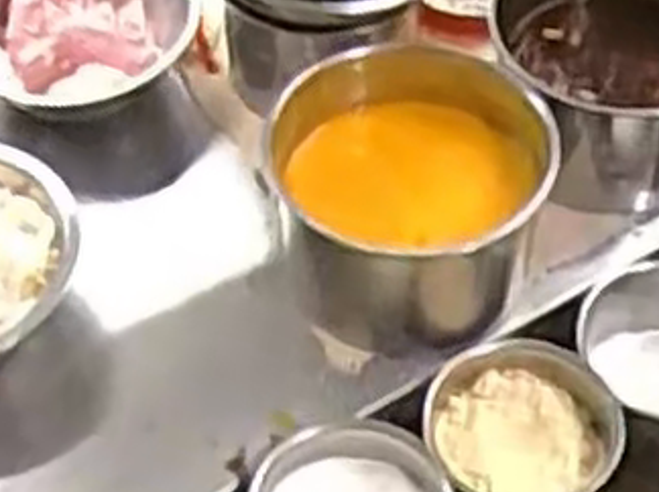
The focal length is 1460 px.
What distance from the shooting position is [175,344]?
90.1 centimetres

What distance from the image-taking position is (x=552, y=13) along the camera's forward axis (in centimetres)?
100.4

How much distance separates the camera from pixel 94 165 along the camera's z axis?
1004 millimetres

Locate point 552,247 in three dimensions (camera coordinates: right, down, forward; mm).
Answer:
(145, 1, 948)

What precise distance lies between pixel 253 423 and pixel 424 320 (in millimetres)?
117

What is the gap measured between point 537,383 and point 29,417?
0.310 meters

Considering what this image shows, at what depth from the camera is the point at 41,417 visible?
2.975 ft

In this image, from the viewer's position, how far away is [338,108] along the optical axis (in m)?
0.879

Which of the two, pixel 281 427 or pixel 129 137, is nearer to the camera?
pixel 281 427

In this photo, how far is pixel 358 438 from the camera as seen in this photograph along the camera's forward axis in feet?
2.836

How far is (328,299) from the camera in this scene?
0.876 metres

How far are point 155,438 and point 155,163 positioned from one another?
232 mm

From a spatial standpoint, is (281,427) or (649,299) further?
(649,299)

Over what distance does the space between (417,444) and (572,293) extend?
14.2 cm

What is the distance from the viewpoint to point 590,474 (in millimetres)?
870

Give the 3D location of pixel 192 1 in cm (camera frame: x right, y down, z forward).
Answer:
(-9.5, -17.0, 101.8)

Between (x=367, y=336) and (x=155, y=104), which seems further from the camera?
(x=155, y=104)

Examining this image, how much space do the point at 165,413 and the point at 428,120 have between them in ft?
0.803

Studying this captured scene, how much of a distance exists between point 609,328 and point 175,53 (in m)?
0.343

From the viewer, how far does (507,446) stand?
875 millimetres

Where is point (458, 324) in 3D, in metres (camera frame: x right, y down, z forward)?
(0.079, 0.048, 0.891)
